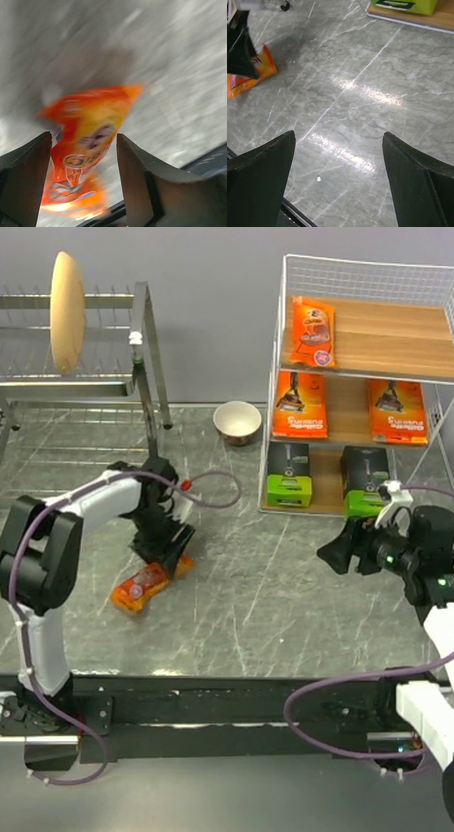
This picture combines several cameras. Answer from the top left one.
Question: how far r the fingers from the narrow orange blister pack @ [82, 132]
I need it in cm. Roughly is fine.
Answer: Around 3 centimetres

